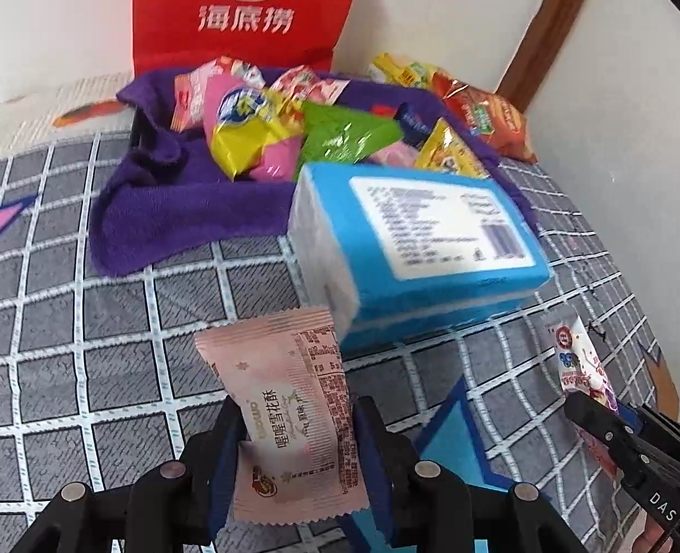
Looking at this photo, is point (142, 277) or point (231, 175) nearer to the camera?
point (142, 277)

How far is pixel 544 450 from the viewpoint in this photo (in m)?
0.177

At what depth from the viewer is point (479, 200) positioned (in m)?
0.207

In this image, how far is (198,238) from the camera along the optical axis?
18.6 cm

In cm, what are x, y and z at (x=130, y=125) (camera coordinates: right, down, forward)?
(-18.4, -14.6, 24.6)

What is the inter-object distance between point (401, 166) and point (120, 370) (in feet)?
0.854

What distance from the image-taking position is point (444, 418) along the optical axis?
6.92 inches

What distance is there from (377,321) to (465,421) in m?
0.089

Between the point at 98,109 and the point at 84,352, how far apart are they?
0.919ft

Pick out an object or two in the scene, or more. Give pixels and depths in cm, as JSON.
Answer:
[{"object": "grey checked bed cover", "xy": [26, 377], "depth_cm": 11.0}, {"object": "blue tissue pack", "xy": [420, 243], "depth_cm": 16.3}, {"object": "pale pink snack packet", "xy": [291, 415], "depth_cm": 10.2}, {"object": "purple cloth", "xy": [171, 205], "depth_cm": 16.5}]

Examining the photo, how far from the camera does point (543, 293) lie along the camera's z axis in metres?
0.277

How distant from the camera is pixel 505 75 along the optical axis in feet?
1.945

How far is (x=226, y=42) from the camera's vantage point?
0.918ft

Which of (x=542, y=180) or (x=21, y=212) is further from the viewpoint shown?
(x=542, y=180)

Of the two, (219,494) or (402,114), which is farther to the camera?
(402,114)

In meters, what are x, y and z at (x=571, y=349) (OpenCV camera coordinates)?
(0.139, 0.037, 0.164)

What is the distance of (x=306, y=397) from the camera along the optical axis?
10.5 centimetres

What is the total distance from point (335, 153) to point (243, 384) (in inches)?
5.66
